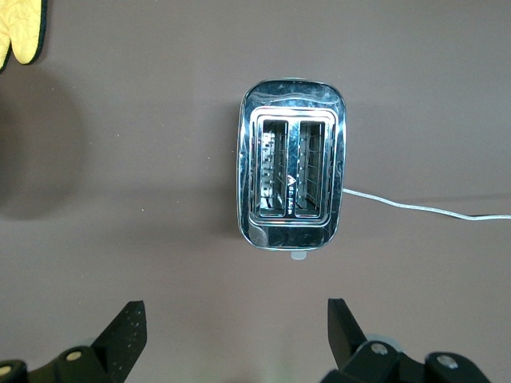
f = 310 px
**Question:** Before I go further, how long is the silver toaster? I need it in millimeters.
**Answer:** 246 mm.

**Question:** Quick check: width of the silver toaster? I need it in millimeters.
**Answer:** 154 mm.

